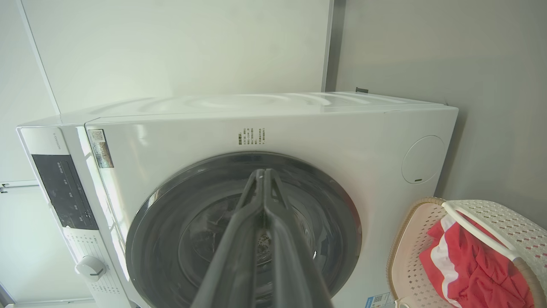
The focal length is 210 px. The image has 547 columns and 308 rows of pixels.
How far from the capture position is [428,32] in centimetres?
50.3

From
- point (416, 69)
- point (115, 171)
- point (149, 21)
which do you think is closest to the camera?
point (115, 171)

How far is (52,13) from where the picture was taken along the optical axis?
0.698 meters

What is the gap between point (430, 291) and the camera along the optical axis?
18.42 inches

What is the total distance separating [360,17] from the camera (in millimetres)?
783

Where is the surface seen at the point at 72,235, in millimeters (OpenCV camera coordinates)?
(-426, 137, 430)

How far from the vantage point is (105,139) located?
0.344 meters

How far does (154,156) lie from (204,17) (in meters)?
0.704

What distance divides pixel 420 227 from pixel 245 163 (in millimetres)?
365

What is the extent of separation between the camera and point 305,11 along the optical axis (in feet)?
2.718

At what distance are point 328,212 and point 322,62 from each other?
2.437ft

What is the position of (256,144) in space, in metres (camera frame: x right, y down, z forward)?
(-0.031, -0.047, 0.381)

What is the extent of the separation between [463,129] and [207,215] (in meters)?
0.569

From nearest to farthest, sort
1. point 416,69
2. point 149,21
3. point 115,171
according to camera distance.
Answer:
point 115,171
point 416,69
point 149,21

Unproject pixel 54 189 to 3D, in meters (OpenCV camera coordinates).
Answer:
(-0.424, 0.038, 0.391)

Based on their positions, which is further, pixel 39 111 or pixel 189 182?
pixel 39 111

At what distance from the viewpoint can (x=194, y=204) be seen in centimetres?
40.3

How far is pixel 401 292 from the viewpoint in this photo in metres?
0.479

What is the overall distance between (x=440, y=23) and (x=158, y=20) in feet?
2.934

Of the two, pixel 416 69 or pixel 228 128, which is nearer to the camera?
pixel 228 128

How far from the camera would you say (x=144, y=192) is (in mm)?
383

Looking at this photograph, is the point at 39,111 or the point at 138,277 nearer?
the point at 138,277

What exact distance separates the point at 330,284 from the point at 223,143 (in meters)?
0.397
